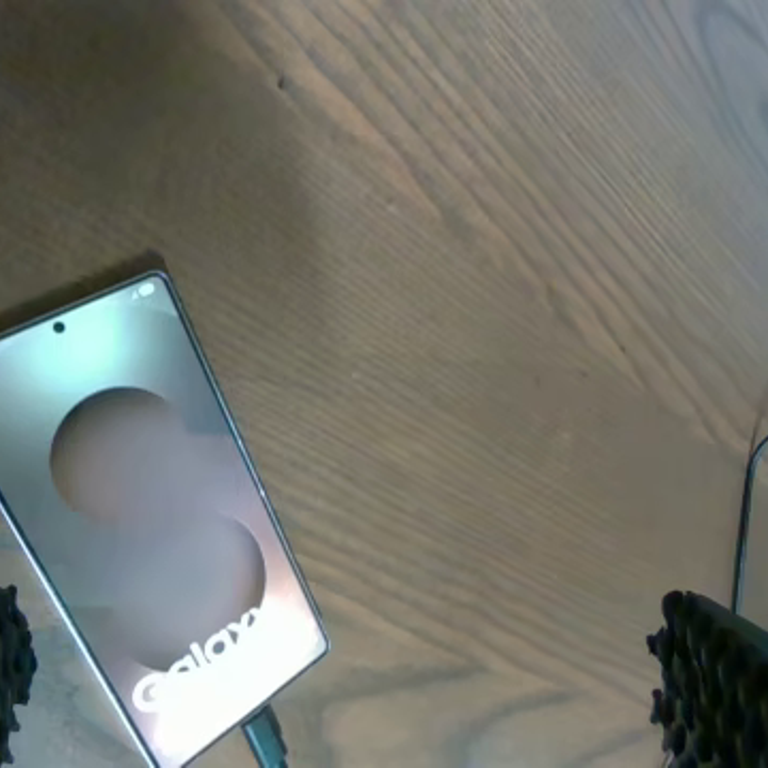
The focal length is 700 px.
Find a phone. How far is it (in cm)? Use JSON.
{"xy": [84, 402], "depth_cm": 21.9}
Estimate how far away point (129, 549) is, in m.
0.232
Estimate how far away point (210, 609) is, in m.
0.247
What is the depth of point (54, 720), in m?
0.226
